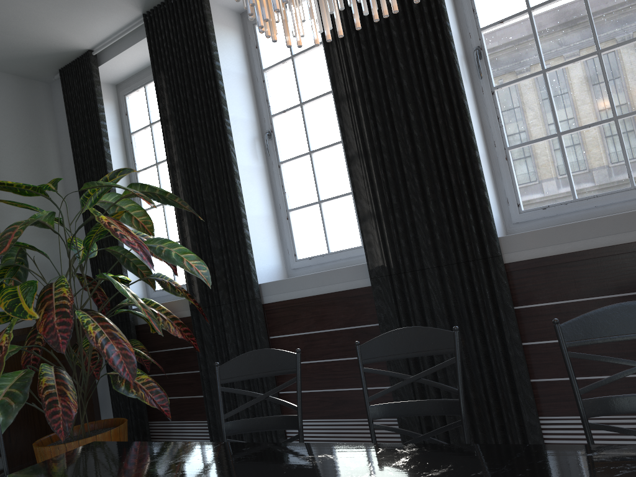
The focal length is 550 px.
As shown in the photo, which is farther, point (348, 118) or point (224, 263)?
point (224, 263)

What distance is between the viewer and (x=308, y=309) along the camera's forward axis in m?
3.34

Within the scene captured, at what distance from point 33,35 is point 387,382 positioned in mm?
3490

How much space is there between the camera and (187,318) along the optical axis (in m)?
3.93

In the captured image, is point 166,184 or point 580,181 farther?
point 166,184

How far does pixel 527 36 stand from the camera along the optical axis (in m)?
2.95

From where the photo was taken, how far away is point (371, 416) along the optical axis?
1916mm

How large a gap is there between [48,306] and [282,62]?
2173mm

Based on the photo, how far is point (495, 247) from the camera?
263 centimetres

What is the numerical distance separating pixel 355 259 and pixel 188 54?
5.93ft

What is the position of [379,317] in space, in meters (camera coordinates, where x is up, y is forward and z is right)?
(-0.55, 2.99, 0.33)

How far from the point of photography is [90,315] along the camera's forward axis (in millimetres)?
3001

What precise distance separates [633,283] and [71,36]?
13.3 feet

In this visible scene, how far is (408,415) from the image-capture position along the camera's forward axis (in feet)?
6.08

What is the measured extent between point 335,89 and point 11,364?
122 inches

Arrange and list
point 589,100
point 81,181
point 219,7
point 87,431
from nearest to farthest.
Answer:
point 589,100 < point 87,431 < point 219,7 < point 81,181

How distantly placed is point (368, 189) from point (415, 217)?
0.33 meters

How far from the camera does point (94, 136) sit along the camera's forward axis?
4428 mm

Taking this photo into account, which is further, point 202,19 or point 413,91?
point 202,19

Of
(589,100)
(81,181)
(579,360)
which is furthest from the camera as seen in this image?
(81,181)

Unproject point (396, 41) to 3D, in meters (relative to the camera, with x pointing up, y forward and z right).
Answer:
(0.92, 2.89, 0.41)

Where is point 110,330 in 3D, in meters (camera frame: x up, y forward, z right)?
(-0.61, 2.96, -1.11)

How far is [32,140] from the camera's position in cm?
463
